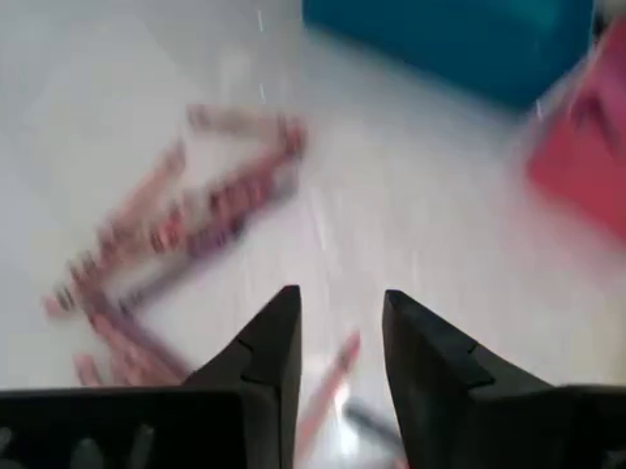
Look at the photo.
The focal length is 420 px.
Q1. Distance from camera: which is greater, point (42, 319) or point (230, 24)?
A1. point (230, 24)

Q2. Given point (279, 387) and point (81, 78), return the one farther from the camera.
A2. point (81, 78)

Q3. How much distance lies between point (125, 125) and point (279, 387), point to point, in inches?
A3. 12.2

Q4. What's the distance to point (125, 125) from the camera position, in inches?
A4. 12.5

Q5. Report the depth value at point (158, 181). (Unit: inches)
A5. 11.6

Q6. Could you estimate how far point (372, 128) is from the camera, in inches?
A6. 14.4

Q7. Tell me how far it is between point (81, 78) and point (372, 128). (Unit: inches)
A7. 9.6

